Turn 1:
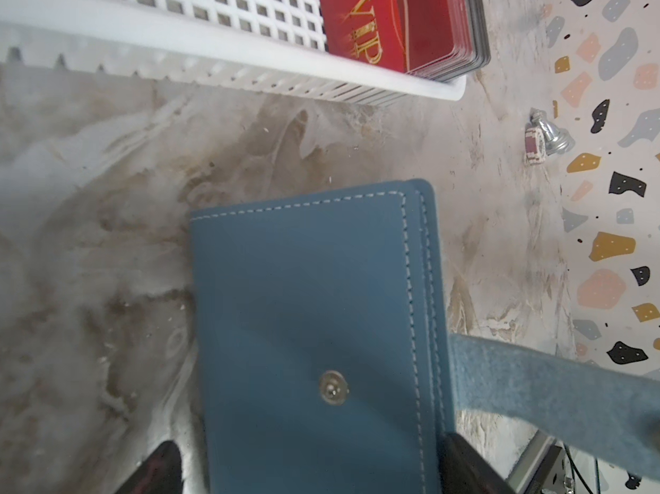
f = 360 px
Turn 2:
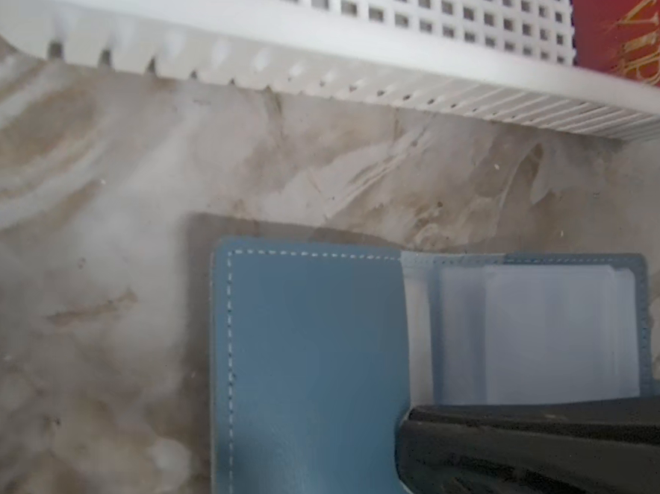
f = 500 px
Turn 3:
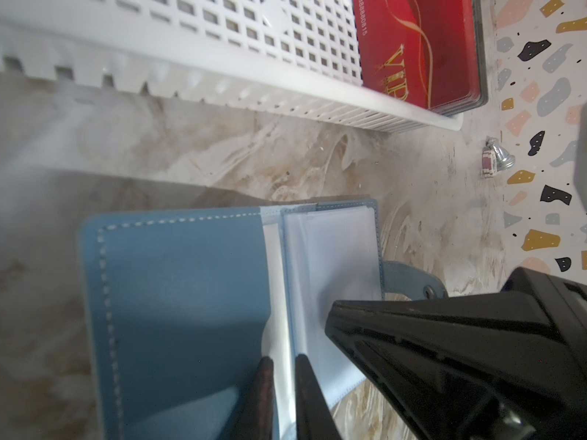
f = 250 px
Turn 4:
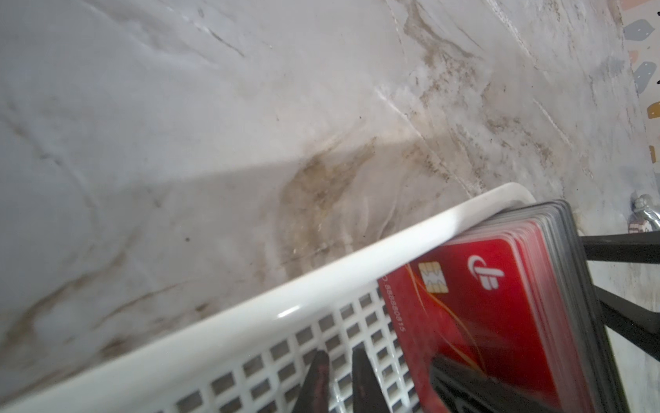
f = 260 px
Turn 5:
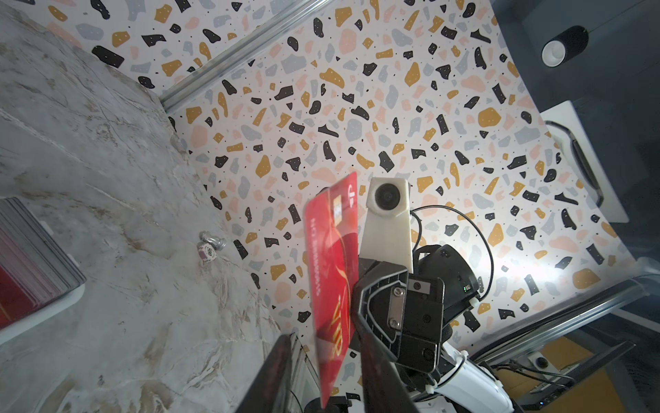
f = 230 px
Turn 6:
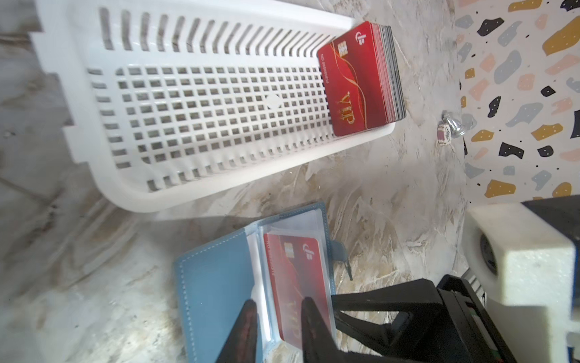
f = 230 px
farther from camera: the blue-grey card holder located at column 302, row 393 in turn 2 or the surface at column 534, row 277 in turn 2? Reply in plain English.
The surface at column 534, row 277 in turn 2 is further.

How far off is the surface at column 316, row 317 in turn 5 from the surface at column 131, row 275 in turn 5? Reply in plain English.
About 35.1 centimeters apart.

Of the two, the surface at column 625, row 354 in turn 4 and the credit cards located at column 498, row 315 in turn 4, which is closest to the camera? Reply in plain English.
That would be the credit cards located at column 498, row 315 in turn 4.

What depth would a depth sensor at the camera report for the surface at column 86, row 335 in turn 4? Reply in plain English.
Its depth is about 7.3 centimeters.

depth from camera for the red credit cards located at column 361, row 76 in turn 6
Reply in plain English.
Approximately 21.7 centimeters.

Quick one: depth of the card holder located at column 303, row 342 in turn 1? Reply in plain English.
It's about 10.0 centimeters away.

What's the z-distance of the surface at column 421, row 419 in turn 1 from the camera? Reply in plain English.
8.9 centimeters or so.

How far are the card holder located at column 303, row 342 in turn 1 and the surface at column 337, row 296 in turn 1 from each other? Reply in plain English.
Around 1.6 centimeters.

